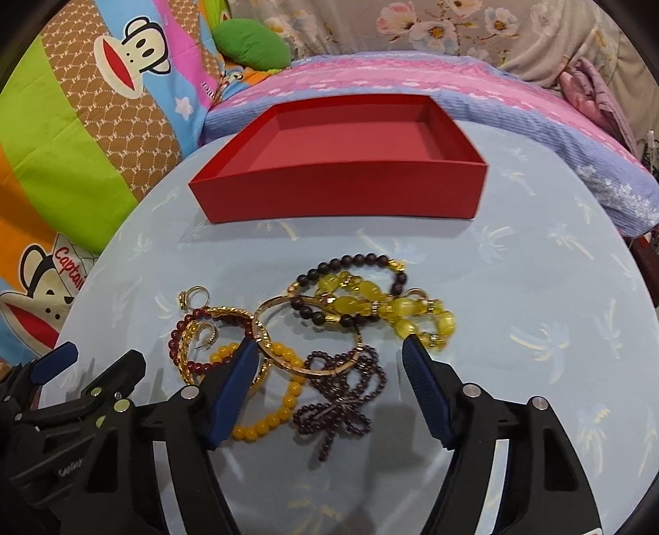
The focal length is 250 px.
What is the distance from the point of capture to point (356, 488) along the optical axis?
0.297 ft

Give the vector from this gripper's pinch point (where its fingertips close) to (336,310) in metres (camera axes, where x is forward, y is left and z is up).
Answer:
(0.011, -0.002, 0.018)

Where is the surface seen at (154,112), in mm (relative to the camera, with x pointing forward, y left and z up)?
(302, 315, 294)

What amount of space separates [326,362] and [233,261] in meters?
0.112

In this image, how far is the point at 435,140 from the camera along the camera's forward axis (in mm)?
270

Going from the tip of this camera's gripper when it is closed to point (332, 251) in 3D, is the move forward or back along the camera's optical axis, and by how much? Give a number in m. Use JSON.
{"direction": "forward", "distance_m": 0.052}

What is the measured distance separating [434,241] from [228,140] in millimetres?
410

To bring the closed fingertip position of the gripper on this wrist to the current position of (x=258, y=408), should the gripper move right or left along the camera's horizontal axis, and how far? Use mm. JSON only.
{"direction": "left", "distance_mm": 40}

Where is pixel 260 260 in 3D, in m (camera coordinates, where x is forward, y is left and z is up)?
(0.187, 0.053, 0.012)

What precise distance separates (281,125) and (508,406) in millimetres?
430

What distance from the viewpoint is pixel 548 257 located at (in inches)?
5.80

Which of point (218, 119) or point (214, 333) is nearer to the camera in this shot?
point (214, 333)

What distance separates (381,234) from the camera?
184 millimetres

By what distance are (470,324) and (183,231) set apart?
26.5cm

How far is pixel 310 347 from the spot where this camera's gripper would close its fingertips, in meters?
0.017

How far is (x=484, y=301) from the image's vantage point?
0.139 metres

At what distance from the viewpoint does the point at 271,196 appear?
0.191 meters

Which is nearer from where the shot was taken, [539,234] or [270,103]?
[539,234]

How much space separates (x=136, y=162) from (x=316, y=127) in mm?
302

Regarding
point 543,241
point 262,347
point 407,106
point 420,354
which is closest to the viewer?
point 420,354

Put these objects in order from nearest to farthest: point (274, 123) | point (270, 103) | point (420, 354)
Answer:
1. point (420, 354)
2. point (274, 123)
3. point (270, 103)

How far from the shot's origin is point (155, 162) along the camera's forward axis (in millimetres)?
331

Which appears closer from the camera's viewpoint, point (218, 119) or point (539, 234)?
point (539, 234)

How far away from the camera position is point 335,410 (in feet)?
0.369

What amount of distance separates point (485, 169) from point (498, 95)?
492 millimetres

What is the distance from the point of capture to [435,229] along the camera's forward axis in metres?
0.180

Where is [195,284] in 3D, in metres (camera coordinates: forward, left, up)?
(0.183, 0.108, -0.006)
